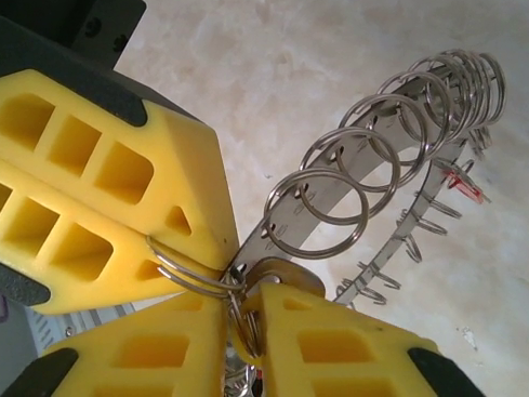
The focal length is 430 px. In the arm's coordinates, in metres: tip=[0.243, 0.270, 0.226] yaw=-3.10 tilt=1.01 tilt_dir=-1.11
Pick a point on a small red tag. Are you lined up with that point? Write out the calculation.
Small red tag: at (463, 184)
Where the gripper would land if lowered vertically: (436, 324)
Offset right in the picture ~ 0.033 m
Offset up in the picture ~ 0.080 m
Picture right, in the arm's axes = (cos(yaw), sin(yaw)) = (cos(-3.10), sin(-3.10)) = (-0.999, -0.042)
Picture up, in the arm's axes = (-sin(yaw), cos(yaw)) = (0.042, -0.999)
Move = offset right * picture right + offset up * picture up = 0.033 * (-0.999, -0.042) + 0.080 * (0.042, -0.999) = (-0.030, -0.081) m
New position = tip + move = (0.243, 0.270) + (-0.030, -0.081) = (0.213, 0.189) m
Distance to move = sqrt((-0.030)**2 + (-0.081)**2) = 0.086 m
Lined up (within 0.02 m)? 0.086 >= 0.02, so no
